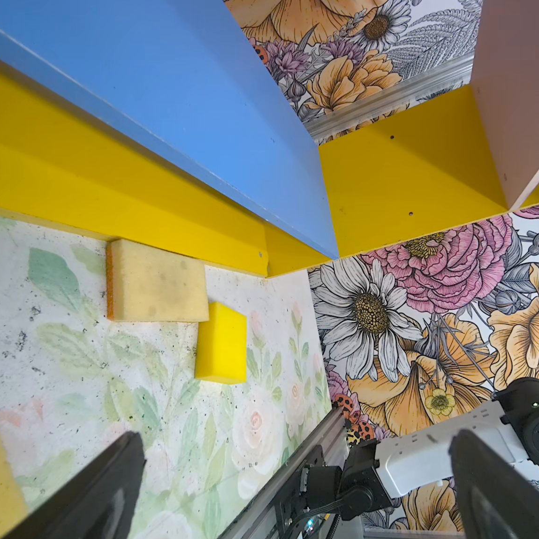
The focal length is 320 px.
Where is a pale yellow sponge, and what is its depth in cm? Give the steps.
Pixel: (155, 280)
Opposite edges: (157, 321), (158, 249)
Apparent size = √((158 - 157)² + (321 - 249)²) = 72 px
True size ≈ 6.9 cm
Distance from the camera = focal length × true size / apparent size = 320 × 6.9 / 72 = 30.7 cm
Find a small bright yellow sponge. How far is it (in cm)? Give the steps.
Pixel: (221, 366)
Opposite edges: (220, 382), (225, 307)
Apparent size = √((225 - 220)² + (382 - 307)²) = 75 px
True size ≈ 8.6 cm
Distance from the camera = focal length × true size / apparent size = 320 × 8.6 / 75 = 36.7 cm
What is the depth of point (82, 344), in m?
0.256
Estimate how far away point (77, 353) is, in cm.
25.1
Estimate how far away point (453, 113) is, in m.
0.492
